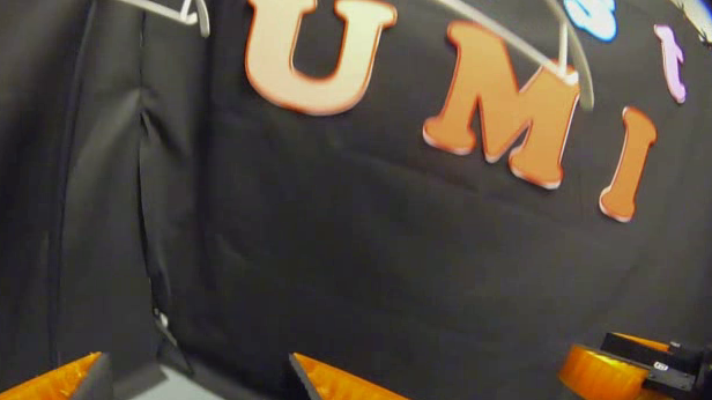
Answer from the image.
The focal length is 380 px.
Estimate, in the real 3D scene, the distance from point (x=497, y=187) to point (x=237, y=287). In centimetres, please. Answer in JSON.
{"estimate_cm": 64.4}
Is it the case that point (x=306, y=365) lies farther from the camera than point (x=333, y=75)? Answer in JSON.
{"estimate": false}
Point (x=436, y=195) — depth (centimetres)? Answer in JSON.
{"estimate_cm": 72.4}
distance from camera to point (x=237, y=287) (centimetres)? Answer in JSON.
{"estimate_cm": 84.0}
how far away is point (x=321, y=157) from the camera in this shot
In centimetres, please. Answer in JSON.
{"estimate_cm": 72.6}
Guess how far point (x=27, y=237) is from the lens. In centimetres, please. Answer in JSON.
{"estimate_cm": 44.2}
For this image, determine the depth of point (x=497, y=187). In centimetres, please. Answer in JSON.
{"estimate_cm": 71.2}
